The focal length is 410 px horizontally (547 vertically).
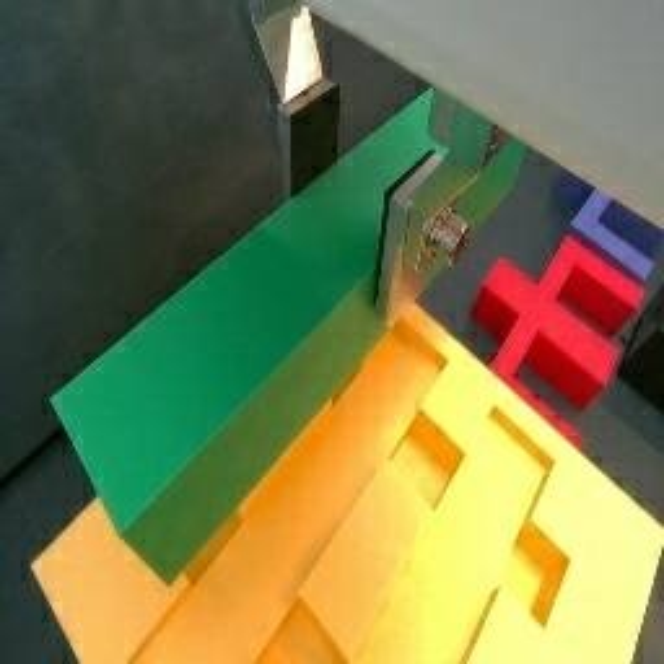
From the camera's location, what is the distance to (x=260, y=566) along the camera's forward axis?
0.20m

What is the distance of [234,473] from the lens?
115 millimetres

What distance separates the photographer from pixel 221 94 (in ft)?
1.06

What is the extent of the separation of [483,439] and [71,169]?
0.29 meters

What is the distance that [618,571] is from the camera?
0.669 feet

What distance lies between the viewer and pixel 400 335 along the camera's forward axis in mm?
273

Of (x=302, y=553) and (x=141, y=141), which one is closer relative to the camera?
(x=302, y=553)

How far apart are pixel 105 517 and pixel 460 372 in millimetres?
206

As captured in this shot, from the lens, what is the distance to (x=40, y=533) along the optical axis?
0.807ft

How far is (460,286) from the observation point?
1.164ft

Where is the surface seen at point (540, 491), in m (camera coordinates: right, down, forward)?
(0.121, 0.065, 0.224)

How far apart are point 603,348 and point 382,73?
0.29 meters

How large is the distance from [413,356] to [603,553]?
128mm

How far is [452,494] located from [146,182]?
260 millimetres

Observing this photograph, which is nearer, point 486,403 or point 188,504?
point 188,504

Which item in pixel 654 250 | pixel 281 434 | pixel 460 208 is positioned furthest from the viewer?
pixel 654 250

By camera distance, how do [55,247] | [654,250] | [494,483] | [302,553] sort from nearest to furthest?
1. [302,553]
2. [494,483]
3. [55,247]
4. [654,250]

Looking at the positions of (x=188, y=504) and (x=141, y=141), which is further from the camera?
(x=141, y=141)

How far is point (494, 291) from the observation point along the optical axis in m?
0.32

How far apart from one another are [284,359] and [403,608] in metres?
0.14

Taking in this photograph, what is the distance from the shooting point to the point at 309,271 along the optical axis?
124 mm

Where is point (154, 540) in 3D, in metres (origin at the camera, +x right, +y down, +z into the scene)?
(-0.042, 0.038, 0.099)

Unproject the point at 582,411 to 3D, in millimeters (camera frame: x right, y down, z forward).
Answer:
(197, 44, 307)
